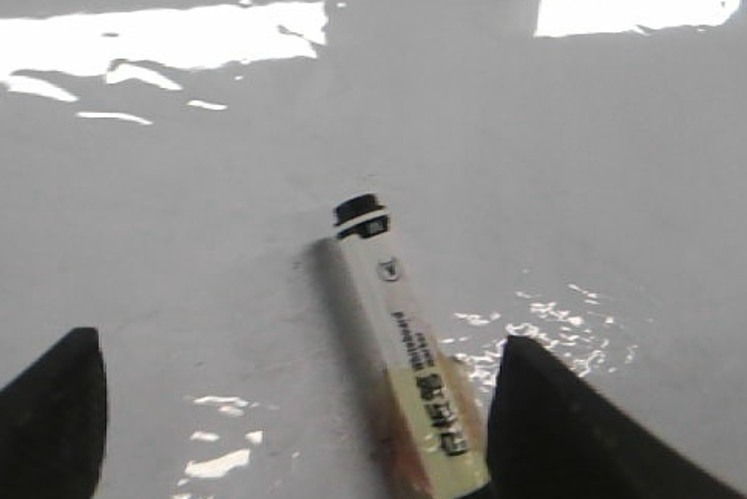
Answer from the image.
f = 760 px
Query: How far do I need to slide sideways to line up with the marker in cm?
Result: right: 3.4 cm
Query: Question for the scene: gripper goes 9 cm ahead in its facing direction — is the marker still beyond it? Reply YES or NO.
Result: NO
